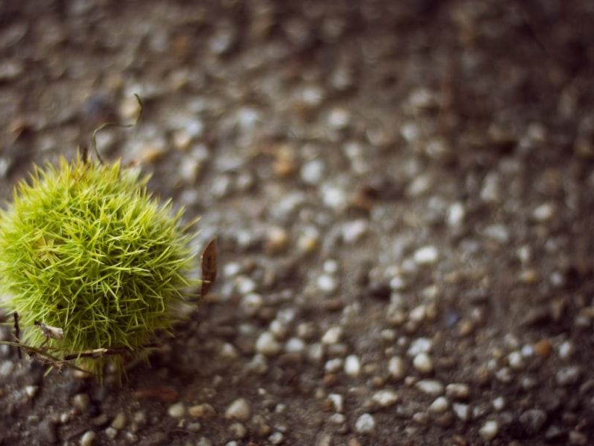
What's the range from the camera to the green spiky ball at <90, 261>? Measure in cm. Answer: 23 centimetres
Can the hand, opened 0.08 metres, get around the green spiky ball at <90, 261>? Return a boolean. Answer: True
